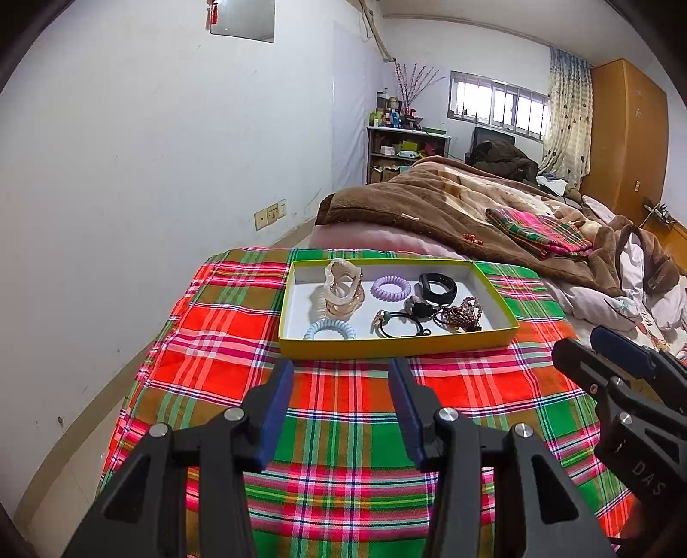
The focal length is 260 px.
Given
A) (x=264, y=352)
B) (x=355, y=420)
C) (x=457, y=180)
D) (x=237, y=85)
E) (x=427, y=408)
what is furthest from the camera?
(x=457, y=180)

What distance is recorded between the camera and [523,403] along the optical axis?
21.3cm

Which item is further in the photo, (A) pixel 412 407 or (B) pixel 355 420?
(B) pixel 355 420

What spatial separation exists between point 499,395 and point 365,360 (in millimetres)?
152

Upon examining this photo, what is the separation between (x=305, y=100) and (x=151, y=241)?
44.39 inches

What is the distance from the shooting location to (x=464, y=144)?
2.077m

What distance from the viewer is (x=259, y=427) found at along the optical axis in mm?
71

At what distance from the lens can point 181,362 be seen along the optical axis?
0.251 metres

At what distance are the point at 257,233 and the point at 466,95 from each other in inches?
95.65

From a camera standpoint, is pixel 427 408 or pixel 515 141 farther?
pixel 515 141

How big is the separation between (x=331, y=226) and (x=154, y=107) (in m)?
0.721

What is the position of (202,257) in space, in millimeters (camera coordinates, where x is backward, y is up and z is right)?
(-965, 155, -558)

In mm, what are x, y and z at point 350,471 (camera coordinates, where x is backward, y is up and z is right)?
(-179, -142, 9)

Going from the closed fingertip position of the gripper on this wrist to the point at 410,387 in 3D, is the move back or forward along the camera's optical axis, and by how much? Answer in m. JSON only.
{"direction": "back", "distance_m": 0.038}

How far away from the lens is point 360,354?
26.5 centimetres

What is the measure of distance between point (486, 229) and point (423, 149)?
6.202 feet

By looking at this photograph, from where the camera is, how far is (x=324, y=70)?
1206 millimetres

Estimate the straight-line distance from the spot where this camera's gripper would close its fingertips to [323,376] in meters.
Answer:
0.134

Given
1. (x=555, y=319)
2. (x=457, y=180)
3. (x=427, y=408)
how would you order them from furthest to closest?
(x=457, y=180) → (x=555, y=319) → (x=427, y=408)

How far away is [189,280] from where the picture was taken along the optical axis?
92.9 cm

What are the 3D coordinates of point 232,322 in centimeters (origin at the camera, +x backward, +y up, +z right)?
(-30.6, -3.4, -13.3)

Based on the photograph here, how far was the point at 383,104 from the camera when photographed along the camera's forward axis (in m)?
2.063

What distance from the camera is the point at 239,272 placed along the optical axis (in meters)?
0.399

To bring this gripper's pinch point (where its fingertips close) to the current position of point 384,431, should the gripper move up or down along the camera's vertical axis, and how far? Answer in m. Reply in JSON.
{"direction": "down", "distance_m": 0.083}

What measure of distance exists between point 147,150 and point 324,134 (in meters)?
1.189

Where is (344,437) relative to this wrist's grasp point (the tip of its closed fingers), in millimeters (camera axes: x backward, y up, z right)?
(-73, -86, 4)

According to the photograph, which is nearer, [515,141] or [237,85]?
[237,85]
